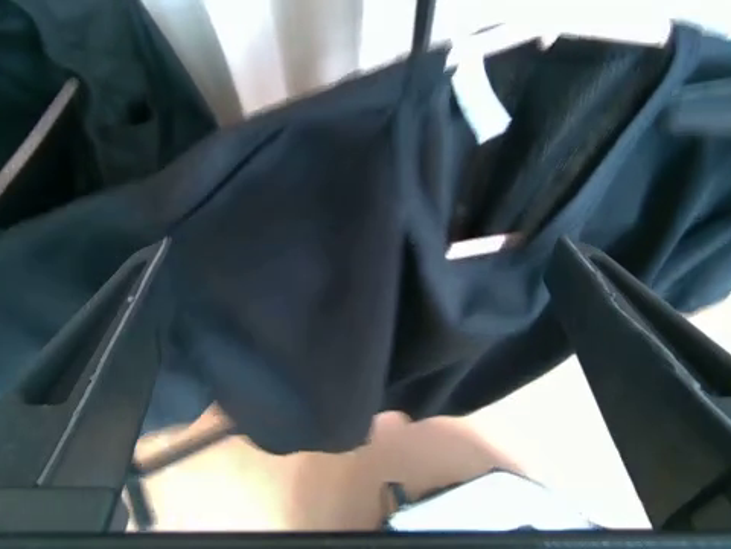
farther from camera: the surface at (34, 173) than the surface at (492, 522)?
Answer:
No
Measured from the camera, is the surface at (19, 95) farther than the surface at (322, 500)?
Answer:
No
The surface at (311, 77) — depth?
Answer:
From the lens, the surface at (311, 77) is about 73.1 centimeters away.
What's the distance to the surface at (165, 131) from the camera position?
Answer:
The picture puts the surface at (165, 131) at a depth of 54.2 centimeters.
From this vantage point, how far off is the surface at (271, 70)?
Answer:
The picture puts the surface at (271, 70) at a depth of 70.2 centimeters.
